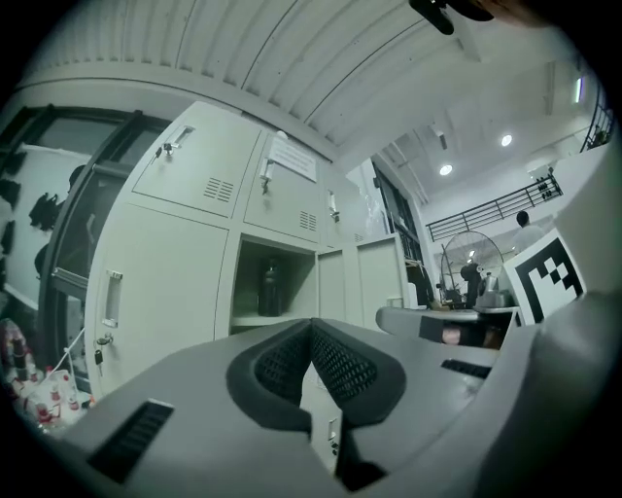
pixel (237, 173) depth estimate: 38.8 cm
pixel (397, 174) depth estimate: 437.5 cm
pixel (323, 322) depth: 9.9 cm
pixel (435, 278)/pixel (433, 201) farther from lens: pixel (433, 201)
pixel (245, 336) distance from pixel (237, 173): 45.5 cm
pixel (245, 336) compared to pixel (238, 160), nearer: pixel (245, 336)
